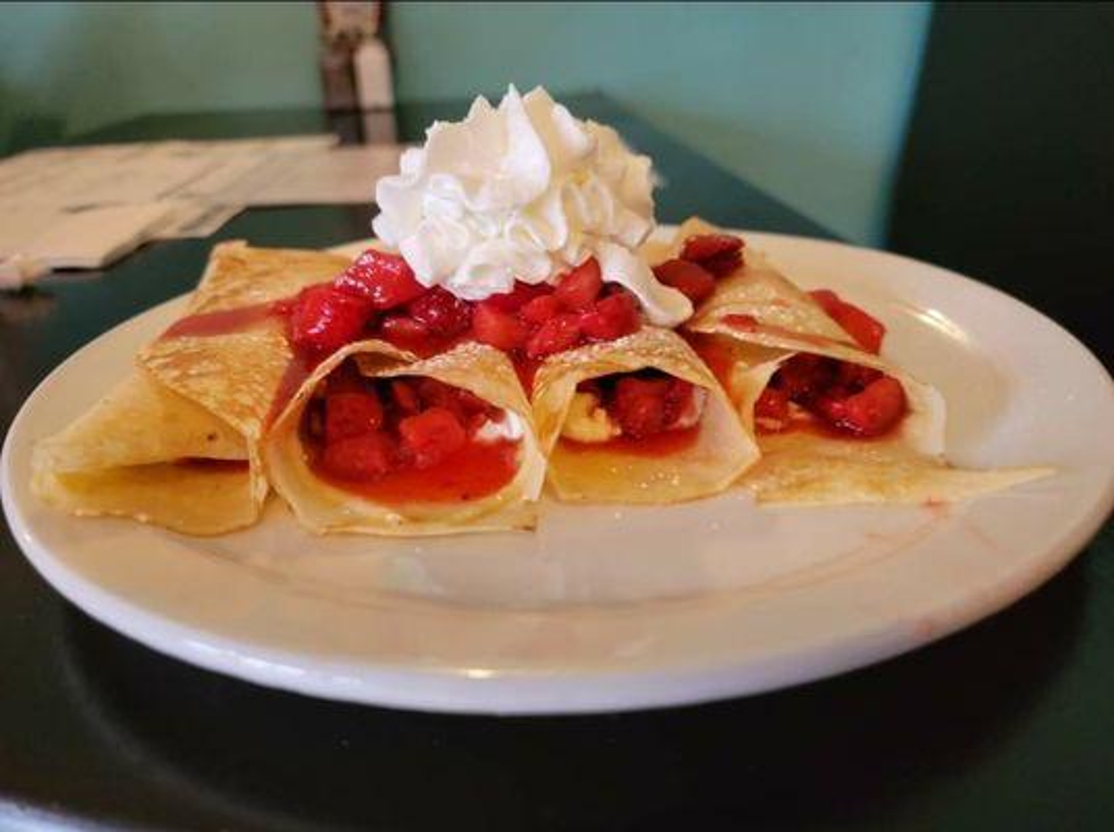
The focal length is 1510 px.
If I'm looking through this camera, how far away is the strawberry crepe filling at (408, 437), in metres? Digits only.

0.351

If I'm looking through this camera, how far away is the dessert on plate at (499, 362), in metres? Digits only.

0.359

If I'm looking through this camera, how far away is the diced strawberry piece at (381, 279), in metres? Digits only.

0.380

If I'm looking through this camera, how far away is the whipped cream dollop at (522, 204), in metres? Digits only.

0.379

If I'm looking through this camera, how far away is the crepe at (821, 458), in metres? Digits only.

0.343

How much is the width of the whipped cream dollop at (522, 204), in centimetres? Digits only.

7.0

